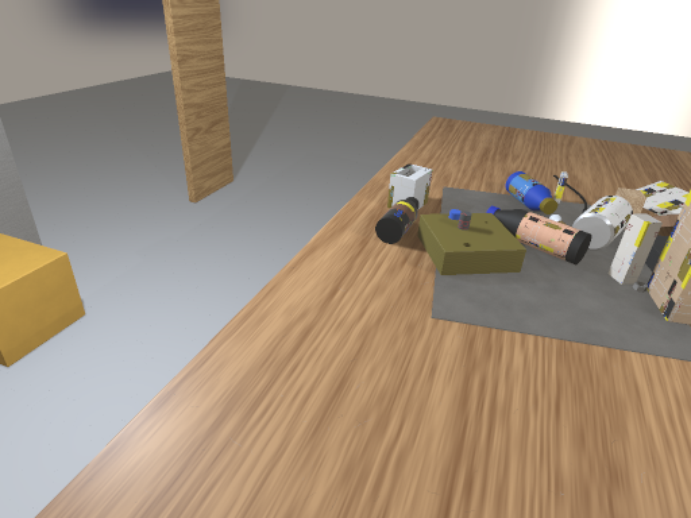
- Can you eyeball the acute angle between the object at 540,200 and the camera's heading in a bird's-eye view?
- 13°
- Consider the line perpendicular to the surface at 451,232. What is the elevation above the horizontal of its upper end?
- 89°
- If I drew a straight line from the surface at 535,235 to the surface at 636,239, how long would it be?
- 14.2 cm
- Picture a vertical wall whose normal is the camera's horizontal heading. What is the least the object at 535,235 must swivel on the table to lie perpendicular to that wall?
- 46°
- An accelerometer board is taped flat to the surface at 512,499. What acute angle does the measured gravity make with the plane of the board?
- 90°
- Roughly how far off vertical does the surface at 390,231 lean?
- 0°
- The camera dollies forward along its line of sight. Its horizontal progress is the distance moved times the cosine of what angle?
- 31°
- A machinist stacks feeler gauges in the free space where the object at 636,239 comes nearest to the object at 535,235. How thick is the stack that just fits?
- 4.4 cm
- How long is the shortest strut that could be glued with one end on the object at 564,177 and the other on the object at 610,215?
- 9.2 cm
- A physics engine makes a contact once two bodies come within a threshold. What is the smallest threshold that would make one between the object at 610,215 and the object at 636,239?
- 5.3 cm
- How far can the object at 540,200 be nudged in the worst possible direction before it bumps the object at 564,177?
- 4.0 cm
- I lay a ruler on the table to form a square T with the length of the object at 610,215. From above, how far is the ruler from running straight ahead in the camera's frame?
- 48°
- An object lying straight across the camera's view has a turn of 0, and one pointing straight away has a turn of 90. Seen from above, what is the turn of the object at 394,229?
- 65°
